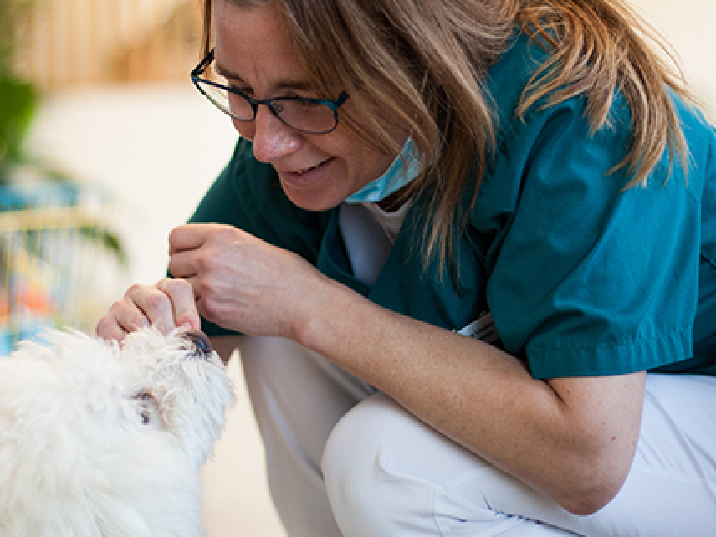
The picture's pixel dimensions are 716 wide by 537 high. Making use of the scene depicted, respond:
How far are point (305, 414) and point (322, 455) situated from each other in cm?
6

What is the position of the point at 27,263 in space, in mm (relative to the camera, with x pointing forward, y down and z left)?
(2044, -11, 718)

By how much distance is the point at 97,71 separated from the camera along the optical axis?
494cm

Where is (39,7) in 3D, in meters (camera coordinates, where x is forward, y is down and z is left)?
(4.63, -1.29, 1.57)

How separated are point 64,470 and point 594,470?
43 cm

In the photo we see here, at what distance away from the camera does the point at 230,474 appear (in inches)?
82.6

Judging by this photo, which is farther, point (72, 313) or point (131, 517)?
point (72, 313)

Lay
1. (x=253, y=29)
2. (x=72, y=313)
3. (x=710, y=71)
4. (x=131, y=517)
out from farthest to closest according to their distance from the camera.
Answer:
1. (x=710, y=71)
2. (x=72, y=313)
3. (x=253, y=29)
4. (x=131, y=517)

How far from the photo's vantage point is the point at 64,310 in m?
2.18

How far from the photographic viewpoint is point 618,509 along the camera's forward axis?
0.90m

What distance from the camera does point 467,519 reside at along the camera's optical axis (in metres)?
0.91

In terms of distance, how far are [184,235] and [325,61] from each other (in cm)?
25

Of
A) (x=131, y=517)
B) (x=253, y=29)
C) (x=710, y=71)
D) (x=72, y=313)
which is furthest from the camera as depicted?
(x=710, y=71)

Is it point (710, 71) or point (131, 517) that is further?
point (710, 71)

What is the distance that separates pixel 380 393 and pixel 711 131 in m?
0.42

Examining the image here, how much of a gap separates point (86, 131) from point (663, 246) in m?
4.54

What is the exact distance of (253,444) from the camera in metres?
2.44

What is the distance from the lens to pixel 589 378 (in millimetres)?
811

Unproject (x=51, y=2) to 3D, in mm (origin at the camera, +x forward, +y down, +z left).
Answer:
(4839, -1369, 1576)

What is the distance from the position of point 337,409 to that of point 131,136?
411 cm

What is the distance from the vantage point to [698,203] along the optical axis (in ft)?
2.94

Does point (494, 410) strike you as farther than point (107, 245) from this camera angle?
No

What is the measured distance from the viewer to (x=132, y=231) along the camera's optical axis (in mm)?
4944
